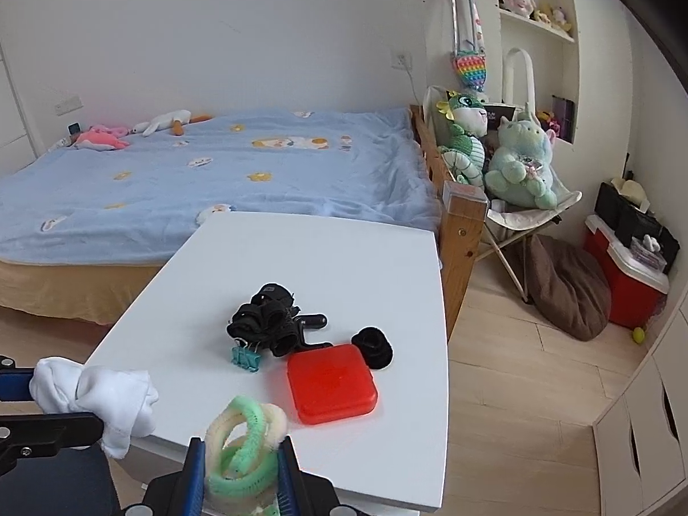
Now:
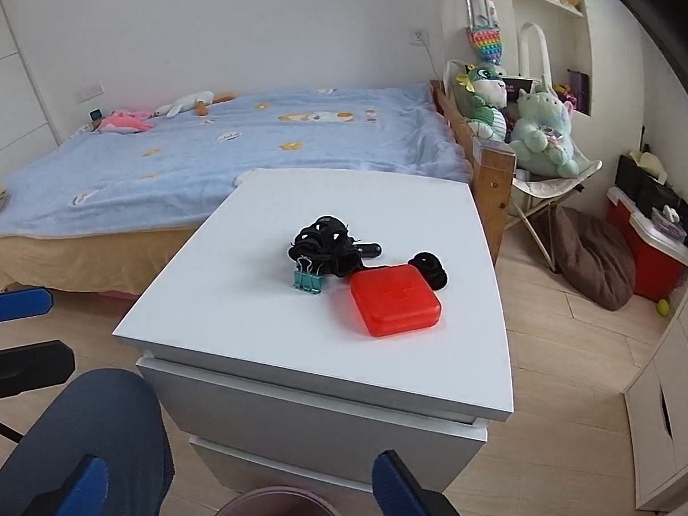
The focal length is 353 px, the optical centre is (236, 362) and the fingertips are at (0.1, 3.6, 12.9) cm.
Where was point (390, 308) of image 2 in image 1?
[322, 398]
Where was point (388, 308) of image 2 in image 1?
[320, 398]
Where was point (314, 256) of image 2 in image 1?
[250, 336]
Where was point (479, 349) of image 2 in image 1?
[413, 439]
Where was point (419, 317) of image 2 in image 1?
[353, 407]
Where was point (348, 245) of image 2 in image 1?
[286, 324]
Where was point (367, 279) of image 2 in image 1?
[304, 363]
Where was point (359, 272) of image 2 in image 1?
[297, 354]
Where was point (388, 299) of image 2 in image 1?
[321, 388]
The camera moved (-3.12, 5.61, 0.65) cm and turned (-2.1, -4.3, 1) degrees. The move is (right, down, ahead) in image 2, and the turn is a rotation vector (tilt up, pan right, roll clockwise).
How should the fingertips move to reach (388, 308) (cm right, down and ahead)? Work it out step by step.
Same point in image 1: (320, 398)
Lens distortion: too large to triangulate
Estimated depth ~ 24.0 cm
Right of the camera ~ 11.2 cm
Down from the camera ~ -4.0 cm
Offset = (right, down, depth) - fingertips = (11.2, -4.0, 24.0) - (0.1, 3.6, 12.9) = (11.1, -7.6, 11.1) cm
Between the fingers? no
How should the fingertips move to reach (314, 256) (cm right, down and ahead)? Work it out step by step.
Same point in image 1: (250, 336)
Lens distortion: too large to triangulate
Estimated depth ~ 27.5 cm
Right of the camera ~ 6.4 cm
Down from the camera ~ -8.7 cm
Offset = (right, down, depth) - fingertips = (6.4, -8.7, 27.5) - (0.1, 3.6, 12.9) = (6.3, -12.3, 14.6) cm
Between the fingers? no
